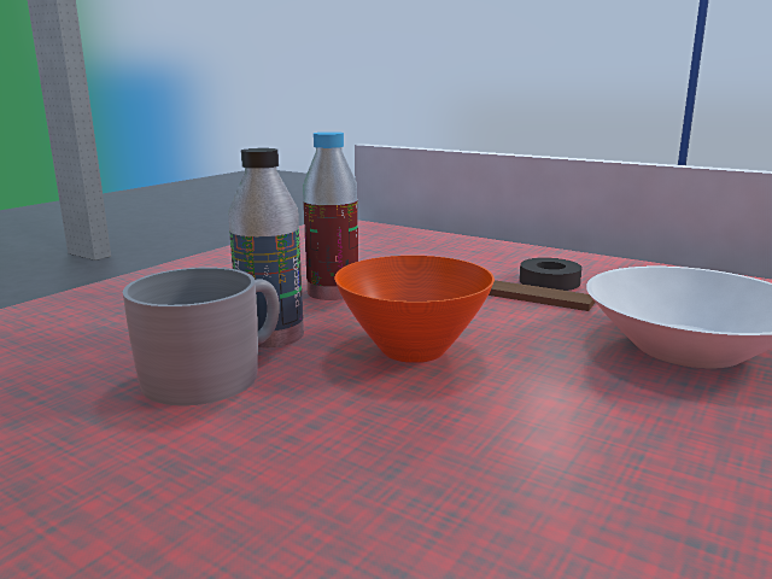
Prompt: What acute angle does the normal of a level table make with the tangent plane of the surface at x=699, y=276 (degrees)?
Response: 41

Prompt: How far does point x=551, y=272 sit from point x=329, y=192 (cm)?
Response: 25.2

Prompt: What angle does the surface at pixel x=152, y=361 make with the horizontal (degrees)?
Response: 87

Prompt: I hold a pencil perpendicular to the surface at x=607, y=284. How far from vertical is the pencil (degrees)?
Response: 50

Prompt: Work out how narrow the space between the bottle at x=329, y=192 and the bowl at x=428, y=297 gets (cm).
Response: 8.3

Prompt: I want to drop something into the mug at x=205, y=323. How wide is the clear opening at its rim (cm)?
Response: 8.7

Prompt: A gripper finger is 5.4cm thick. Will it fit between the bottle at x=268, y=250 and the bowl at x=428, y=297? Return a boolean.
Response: False

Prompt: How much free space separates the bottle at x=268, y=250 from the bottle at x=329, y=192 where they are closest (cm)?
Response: 7.3

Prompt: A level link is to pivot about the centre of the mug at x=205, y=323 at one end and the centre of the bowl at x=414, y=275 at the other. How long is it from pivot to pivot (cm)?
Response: 17.4

